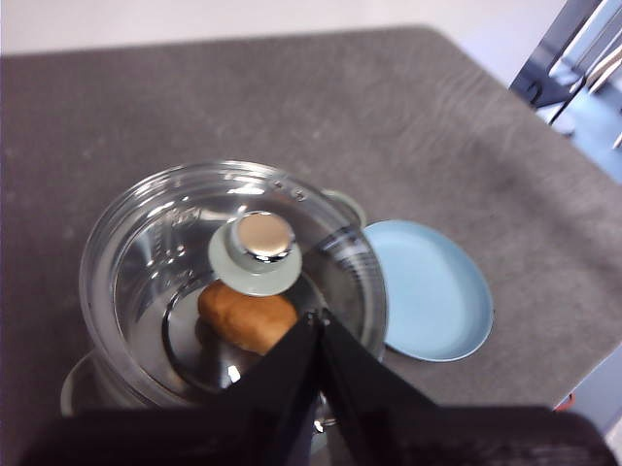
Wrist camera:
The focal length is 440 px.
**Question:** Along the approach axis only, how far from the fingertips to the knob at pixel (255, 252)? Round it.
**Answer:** About 17 cm along the axis.

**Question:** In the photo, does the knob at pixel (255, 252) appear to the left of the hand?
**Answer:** Yep.

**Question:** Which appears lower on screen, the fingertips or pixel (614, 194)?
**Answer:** In the picture, the fingertips appear lower than pixel (614, 194).

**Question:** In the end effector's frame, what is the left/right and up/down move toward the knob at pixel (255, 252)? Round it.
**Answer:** Go 4 cm to the left and 5 cm down.

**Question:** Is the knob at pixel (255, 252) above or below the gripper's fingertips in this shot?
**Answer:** In the shot, the knob at pixel (255, 252) is above the gripper's fingertips.

